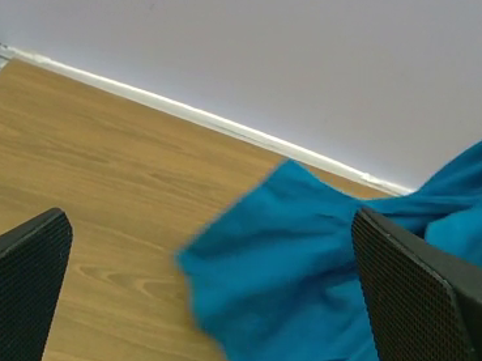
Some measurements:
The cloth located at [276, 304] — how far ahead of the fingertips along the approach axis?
0.101m

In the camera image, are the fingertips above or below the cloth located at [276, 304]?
above

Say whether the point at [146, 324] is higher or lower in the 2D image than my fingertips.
lower

